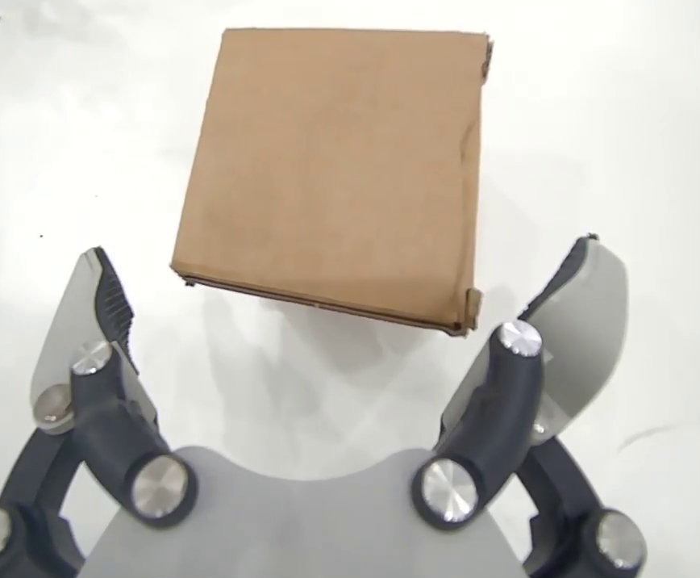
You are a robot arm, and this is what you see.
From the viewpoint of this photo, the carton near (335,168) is four inches away.
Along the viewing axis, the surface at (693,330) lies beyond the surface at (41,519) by four inches.
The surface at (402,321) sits four inches from the camera.
